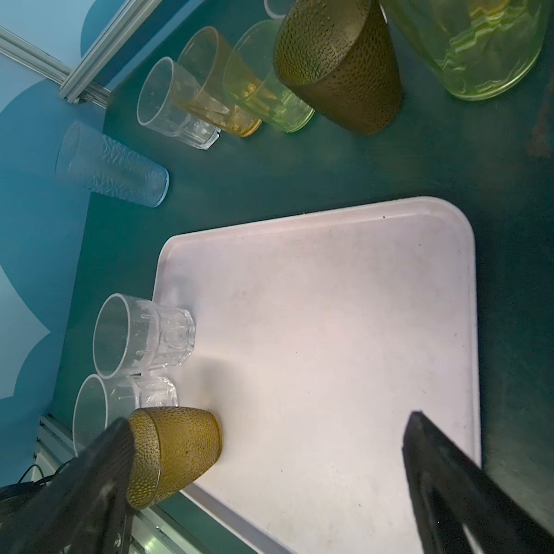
Q: Where would you grab the pale blue tumbler, its left or right side, to pull it out toward the nearest side edge of the image?
A: Left
Q: To set a cup down as far from the pale blue tumbler as possible, which side of the image should it go on, right or left?
A: Right
